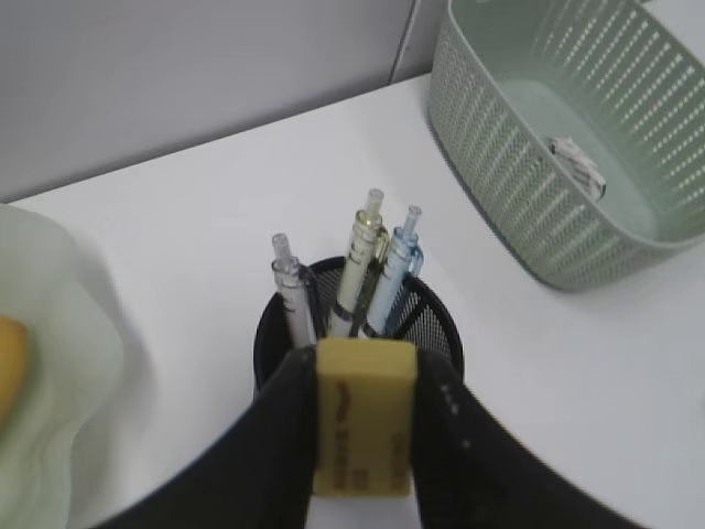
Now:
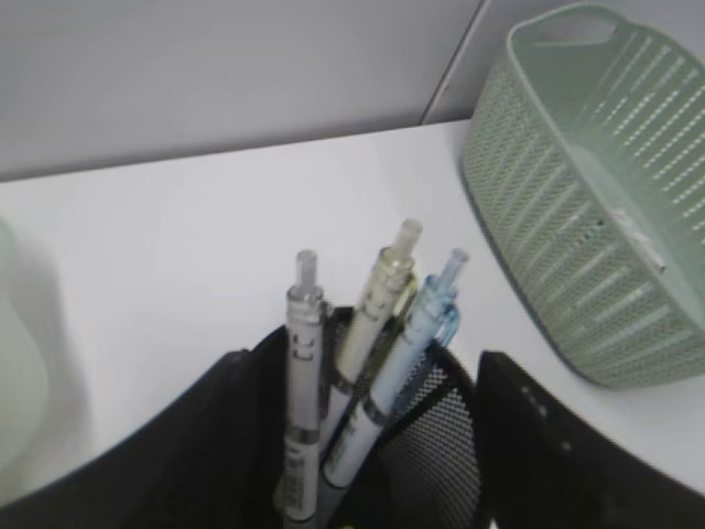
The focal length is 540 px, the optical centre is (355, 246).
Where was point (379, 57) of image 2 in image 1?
[342, 31]
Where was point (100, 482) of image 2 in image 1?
on the gripper
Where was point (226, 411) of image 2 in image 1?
on the gripper
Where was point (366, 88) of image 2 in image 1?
[335, 60]
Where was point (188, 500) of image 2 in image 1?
on the gripper
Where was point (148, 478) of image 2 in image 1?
on the gripper
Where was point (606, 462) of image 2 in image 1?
on the gripper
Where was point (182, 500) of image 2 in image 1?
on the gripper
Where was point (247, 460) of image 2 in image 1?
on the gripper
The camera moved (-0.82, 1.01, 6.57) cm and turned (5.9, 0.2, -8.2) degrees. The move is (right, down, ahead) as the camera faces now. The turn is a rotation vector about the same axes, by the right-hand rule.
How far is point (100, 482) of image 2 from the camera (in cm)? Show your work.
Match in image 1: it moves with the camera, so can't triangulate
Depth by eye ≈ 7.1 cm
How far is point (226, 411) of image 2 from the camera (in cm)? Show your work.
Match in image 1: it moves with the camera, so can't triangulate
Depth by eye ≈ 9.7 cm
